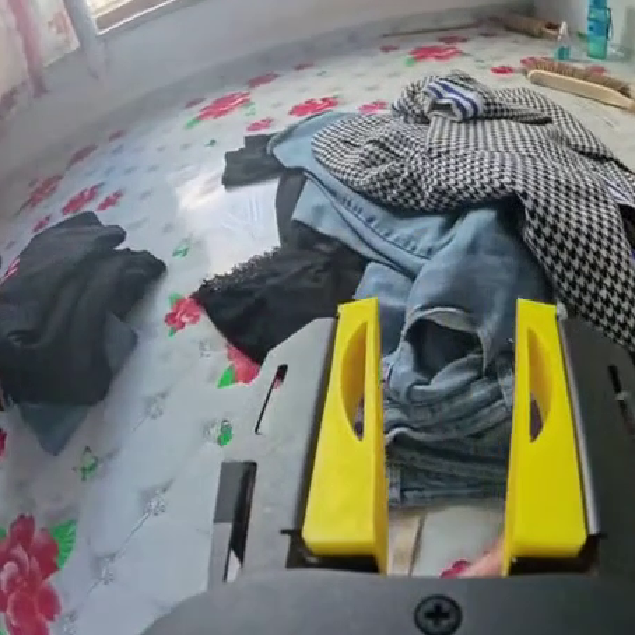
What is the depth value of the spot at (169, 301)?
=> approx. 64.9 centimetres
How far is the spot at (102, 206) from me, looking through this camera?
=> approx. 92.1 centimetres
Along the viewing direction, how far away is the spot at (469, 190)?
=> approx. 37.5 centimetres
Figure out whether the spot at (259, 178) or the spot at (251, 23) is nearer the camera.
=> the spot at (259, 178)
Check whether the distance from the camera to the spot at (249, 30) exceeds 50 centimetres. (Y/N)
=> Y
